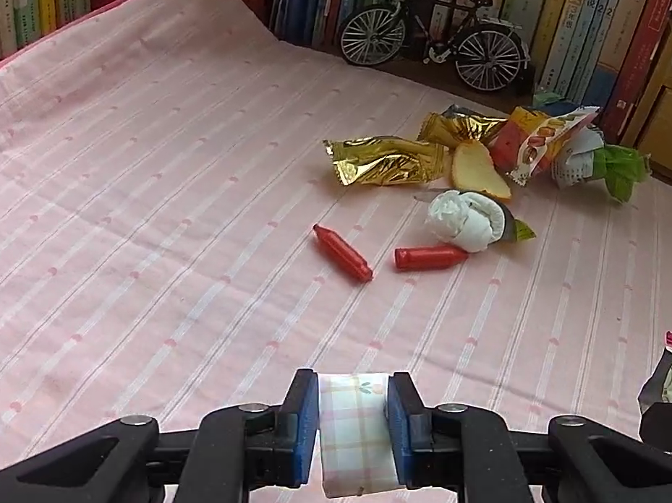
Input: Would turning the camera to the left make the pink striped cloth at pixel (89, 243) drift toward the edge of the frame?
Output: no
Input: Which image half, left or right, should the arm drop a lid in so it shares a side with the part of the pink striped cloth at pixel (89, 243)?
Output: left
